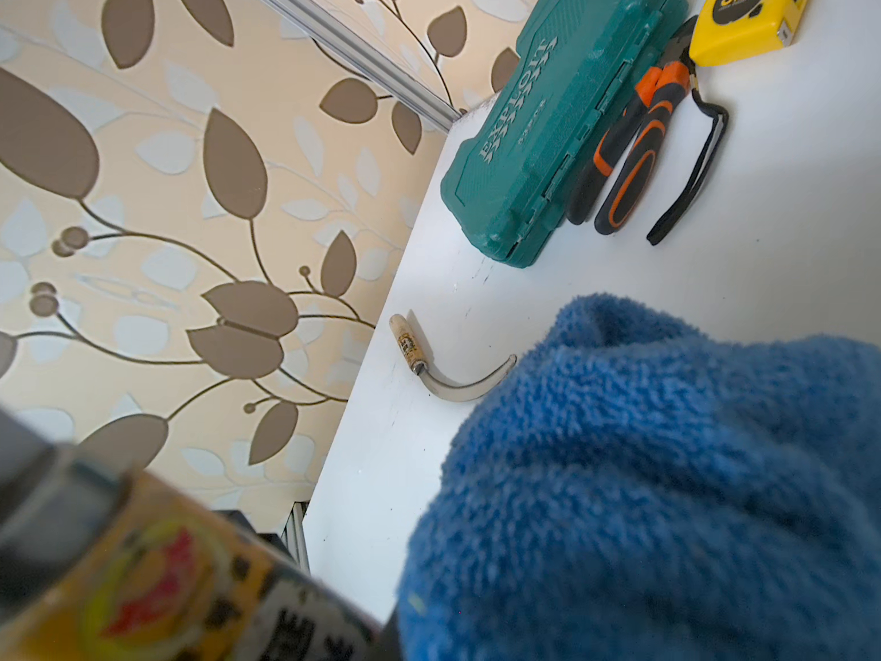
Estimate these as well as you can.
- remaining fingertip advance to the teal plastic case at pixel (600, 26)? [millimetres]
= 282
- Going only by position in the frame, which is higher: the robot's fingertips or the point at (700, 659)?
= the robot's fingertips
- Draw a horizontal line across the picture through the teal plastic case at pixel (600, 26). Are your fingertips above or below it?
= below
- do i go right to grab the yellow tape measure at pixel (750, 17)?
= yes
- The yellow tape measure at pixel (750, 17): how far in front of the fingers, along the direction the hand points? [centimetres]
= 20.6
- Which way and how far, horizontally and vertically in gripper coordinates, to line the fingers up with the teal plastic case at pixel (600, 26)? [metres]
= right by 0.080 / up by 0.136
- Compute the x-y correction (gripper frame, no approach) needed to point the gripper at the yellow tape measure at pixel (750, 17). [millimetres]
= right by 147 / up by 129
